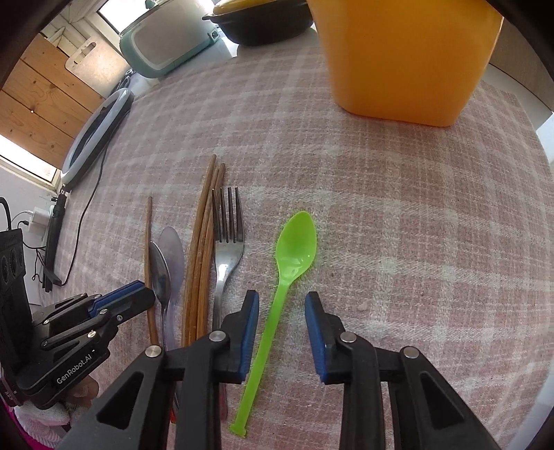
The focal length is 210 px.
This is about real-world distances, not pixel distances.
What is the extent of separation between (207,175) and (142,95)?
1.070ft

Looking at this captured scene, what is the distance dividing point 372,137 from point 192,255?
0.541 feet

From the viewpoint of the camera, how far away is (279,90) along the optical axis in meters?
0.176

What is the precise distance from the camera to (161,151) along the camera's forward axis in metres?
0.200

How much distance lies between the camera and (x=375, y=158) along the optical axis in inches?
5.34

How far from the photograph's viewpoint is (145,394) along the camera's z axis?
0.142ft

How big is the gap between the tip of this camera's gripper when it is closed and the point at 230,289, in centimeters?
3.7

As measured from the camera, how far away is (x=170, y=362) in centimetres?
6.3

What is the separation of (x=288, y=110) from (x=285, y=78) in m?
0.059

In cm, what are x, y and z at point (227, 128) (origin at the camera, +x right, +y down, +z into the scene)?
(-4.9, -10.6, 17.8)

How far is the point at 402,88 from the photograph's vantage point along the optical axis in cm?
9.9

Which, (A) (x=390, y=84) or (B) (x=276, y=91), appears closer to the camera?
(A) (x=390, y=84)

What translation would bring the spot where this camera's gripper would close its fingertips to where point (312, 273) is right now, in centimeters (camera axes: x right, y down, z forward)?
(2.0, -1.6, 0.1)

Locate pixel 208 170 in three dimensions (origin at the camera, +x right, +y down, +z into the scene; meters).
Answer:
(-0.061, -0.060, 0.169)

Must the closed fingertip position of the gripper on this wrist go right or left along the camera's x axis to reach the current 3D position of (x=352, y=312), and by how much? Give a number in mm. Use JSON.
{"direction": "right", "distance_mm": 43}

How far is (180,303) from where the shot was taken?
15.0 centimetres

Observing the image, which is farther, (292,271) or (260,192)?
(260,192)

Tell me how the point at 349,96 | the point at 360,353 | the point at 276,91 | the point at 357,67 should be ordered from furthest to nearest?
1. the point at 276,91
2. the point at 349,96
3. the point at 357,67
4. the point at 360,353

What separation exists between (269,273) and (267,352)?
0.169ft

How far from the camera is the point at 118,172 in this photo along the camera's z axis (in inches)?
8.72

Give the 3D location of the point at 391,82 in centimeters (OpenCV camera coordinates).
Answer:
(7.5, -10.6, 9.8)

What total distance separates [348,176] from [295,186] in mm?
39

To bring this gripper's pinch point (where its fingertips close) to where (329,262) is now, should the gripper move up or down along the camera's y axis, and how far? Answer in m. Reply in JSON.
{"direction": "up", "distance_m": 0.023}

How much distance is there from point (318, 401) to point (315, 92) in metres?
0.251

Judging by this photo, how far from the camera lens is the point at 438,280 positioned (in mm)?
107

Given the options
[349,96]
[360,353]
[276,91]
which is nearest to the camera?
[360,353]

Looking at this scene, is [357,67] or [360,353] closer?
[360,353]
